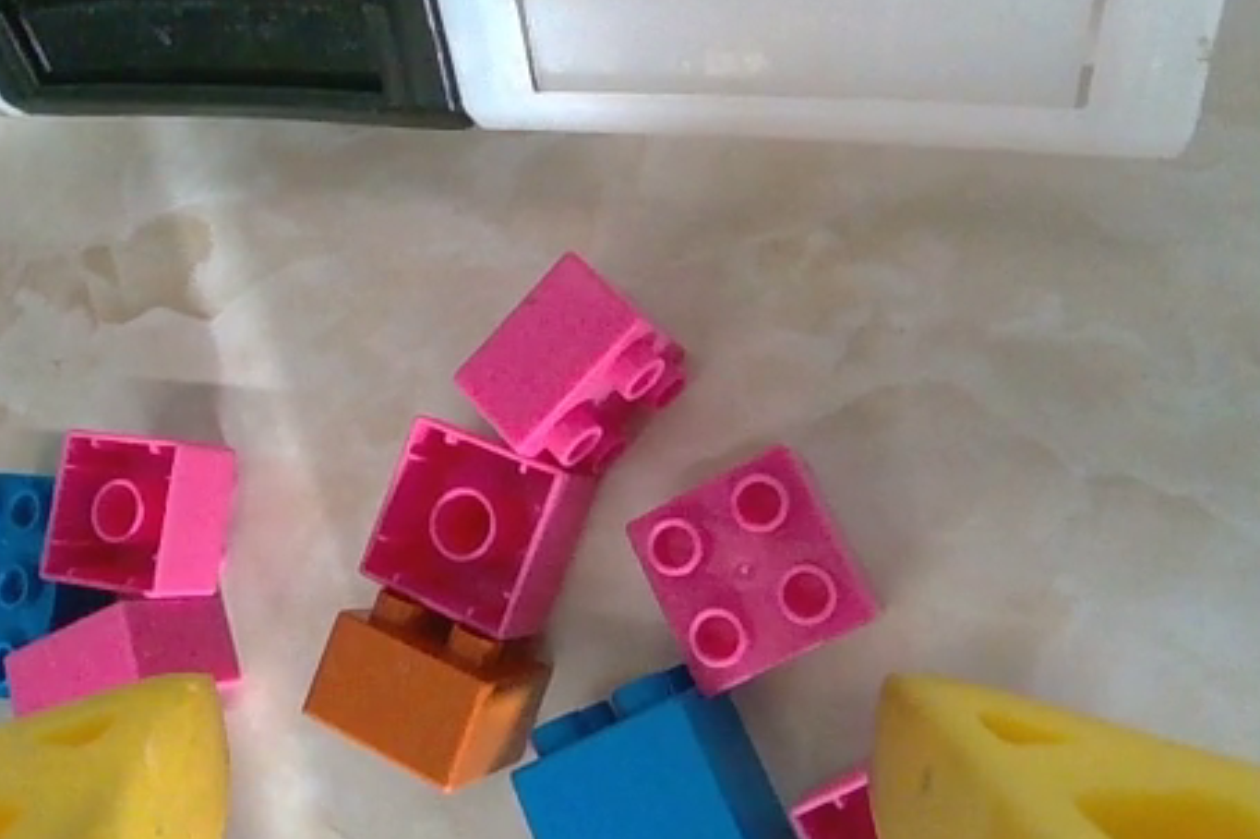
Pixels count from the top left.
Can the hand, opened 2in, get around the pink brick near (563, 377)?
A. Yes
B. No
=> A
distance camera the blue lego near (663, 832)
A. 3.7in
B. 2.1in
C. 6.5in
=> C
